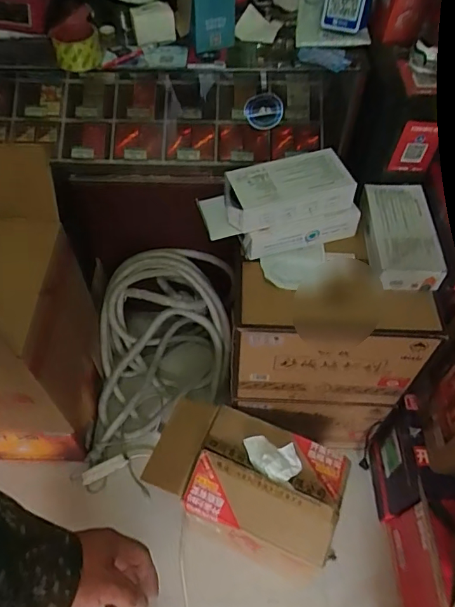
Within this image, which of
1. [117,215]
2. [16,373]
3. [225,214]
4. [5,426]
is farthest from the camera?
[117,215]

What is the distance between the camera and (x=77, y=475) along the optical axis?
1263 mm

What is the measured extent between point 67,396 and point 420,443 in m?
0.882

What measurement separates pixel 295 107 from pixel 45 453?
1.092m

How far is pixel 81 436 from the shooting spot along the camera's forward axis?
1.335m

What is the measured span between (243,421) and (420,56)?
0.801m

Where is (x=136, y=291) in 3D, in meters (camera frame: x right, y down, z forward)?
(-0.253, -0.035, 1.305)

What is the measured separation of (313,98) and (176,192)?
1.301ft

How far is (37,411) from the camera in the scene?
975mm

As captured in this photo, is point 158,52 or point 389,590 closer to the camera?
point 158,52

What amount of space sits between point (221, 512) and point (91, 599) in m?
0.624

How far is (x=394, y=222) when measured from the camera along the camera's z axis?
0.938 metres

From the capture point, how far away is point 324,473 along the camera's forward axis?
3.371ft

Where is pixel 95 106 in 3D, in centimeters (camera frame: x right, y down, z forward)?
(-31.0, -46.1, 108.2)

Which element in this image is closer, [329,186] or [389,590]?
[329,186]

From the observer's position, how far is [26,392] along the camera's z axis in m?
0.899

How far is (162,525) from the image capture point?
1214mm

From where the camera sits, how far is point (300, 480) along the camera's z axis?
102.1 centimetres

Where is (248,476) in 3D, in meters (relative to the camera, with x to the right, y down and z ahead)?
(0.043, 0.360, 1.002)

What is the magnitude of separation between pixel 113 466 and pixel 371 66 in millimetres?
1129

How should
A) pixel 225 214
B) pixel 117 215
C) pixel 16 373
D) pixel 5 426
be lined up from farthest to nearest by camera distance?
pixel 117 215 → pixel 5 426 → pixel 225 214 → pixel 16 373

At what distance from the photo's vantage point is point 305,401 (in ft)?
3.612

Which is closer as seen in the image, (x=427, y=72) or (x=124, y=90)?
(x=427, y=72)
